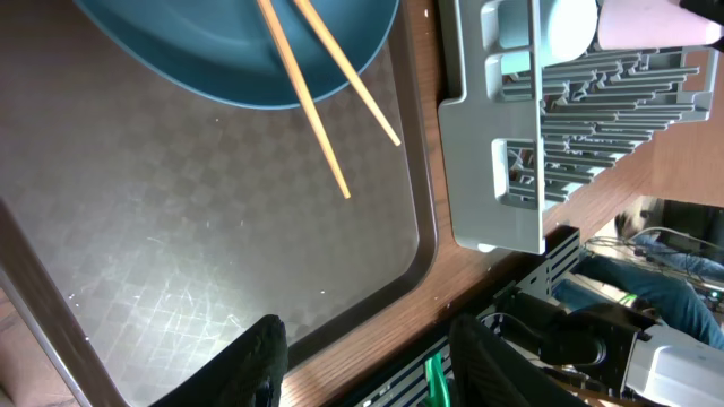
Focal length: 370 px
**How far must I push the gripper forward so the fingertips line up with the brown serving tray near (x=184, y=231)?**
5.4 in more.

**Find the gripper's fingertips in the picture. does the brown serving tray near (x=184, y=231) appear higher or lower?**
In the picture, the brown serving tray near (x=184, y=231) appears higher than the gripper's fingertips.

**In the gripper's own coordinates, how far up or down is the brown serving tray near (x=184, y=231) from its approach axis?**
The gripper should go 2.0 in down.

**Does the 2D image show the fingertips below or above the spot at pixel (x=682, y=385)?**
The fingertips appear above the spot at pixel (x=682, y=385) in the 2D image.

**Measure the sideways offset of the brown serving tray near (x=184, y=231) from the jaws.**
Close to 4.6 in left.

